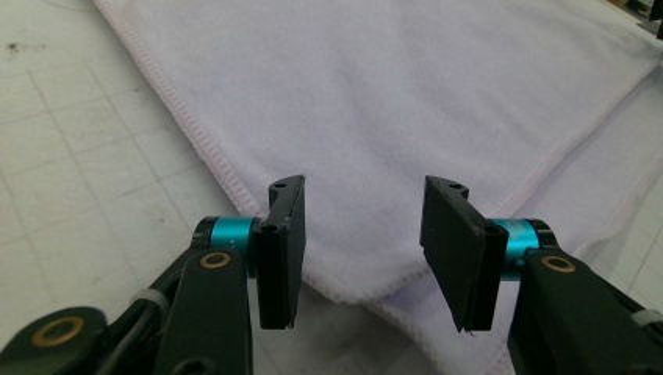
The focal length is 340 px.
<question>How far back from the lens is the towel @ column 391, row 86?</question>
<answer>18.2 centimetres</answer>
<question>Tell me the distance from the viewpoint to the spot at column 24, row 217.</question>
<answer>10.4 centimetres</answer>
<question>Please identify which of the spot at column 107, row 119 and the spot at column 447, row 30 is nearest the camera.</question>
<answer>the spot at column 107, row 119</answer>
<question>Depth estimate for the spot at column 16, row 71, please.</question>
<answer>13.4 centimetres</answer>
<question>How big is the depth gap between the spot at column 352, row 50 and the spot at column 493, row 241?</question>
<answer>12.3 centimetres</answer>
